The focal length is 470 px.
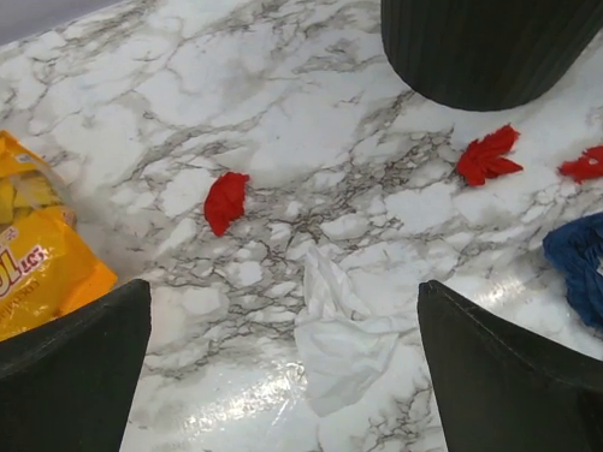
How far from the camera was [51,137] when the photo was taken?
0.462 meters

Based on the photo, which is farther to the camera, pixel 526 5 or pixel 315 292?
pixel 315 292

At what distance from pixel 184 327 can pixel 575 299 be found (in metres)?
0.307

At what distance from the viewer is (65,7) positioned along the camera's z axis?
0.512 metres

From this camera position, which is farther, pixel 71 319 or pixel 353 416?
pixel 353 416

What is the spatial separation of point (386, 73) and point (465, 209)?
15.6cm

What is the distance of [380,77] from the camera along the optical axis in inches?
17.98

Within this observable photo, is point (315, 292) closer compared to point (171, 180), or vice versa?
point (315, 292)

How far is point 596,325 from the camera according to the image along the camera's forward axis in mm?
348

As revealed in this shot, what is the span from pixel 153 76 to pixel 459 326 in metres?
0.450

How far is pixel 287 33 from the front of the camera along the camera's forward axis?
48.6 cm

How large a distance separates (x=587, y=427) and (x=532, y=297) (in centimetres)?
34.3

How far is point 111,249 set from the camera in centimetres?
41.4

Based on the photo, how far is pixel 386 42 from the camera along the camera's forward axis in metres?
0.443

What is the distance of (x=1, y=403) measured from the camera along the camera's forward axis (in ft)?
0.247

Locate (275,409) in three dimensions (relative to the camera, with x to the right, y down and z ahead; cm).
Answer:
(-2.0, 14.0, 35.6)

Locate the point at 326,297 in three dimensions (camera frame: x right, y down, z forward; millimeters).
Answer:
(20, 56, 368)

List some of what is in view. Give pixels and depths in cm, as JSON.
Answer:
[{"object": "orange snack packet", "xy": [0, 256], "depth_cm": 32.8}]
